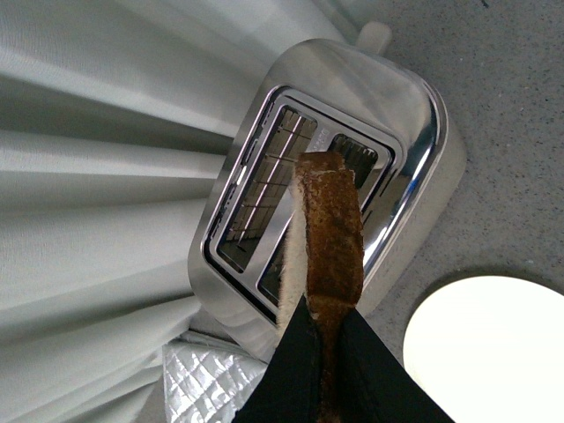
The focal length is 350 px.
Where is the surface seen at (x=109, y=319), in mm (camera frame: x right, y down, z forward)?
(-229, 137, 460)

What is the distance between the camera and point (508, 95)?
0.340 m

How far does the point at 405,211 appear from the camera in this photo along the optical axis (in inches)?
8.80

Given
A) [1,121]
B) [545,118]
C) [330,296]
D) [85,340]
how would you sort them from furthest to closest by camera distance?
[85,340]
[545,118]
[1,121]
[330,296]

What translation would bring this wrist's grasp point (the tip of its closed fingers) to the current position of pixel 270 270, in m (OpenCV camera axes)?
(-0.018, 0.021, 0.177)

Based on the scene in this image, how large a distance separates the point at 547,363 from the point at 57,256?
46.1cm

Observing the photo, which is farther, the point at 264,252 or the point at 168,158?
the point at 168,158

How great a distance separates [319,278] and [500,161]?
34.1cm

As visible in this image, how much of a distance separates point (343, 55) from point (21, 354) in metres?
0.431

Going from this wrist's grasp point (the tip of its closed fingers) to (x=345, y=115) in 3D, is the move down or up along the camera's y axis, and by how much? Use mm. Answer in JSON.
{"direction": "up", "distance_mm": 91}

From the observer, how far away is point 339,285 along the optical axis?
8.3cm

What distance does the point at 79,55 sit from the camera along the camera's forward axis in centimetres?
23.7

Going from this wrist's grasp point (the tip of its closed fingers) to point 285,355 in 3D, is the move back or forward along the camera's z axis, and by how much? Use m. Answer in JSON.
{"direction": "back", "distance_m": 0.030}

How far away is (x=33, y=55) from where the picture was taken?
0.706ft

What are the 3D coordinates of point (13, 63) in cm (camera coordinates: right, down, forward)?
(-16.3, -9.2, 21.0)

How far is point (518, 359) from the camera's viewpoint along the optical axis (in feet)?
1.115

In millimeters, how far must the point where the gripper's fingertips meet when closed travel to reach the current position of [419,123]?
158

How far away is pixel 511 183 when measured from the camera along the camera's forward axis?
34.2cm

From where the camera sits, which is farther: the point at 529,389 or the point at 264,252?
the point at 529,389

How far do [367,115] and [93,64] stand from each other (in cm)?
19.5

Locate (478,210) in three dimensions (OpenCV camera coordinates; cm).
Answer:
(20.0, -0.6, 35.7)

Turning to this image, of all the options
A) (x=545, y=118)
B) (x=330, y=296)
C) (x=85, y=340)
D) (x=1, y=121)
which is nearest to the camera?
(x=330, y=296)

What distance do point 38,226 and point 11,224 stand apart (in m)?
0.018

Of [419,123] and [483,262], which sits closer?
[419,123]

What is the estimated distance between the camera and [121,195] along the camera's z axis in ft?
1.164

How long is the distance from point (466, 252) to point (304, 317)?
338 millimetres

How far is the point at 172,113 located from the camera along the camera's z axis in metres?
0.314
